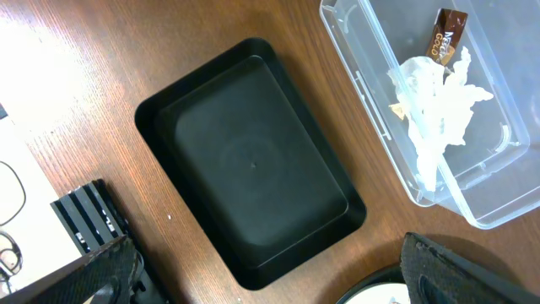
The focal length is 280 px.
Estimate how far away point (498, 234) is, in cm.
40.1
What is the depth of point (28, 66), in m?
0.346
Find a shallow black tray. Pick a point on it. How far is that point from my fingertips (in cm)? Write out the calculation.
Where the fingertips would meet: pixel (268, 250), depth: about 9.5 cm
Shallow black tray: pixel (228, 127), depth: about 36.4 cm
Ahead = object depth - fingertip depth = 36.4 - 9.5 = 26.9 cm
Right of the fingertips: about -5.6 cm
Down from the fingertips: about -6.8 cm
Distance = sqrt(ahead^2 + right^2 + down^2) = sqrt(26.9^2 + (-5.6)^2 + (-6.8)^2) = 28.3 cm
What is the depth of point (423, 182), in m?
0.376
